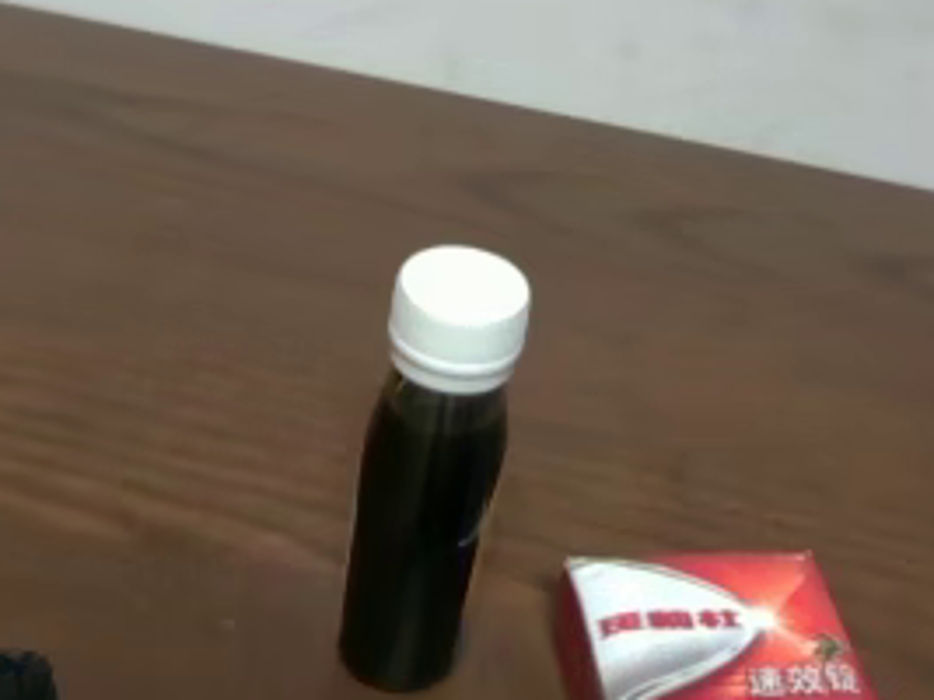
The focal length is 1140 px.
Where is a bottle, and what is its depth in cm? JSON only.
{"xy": [435, 453], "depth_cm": 25.0}
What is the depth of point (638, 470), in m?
0.384
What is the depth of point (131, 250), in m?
0.425
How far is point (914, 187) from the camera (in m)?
0.612
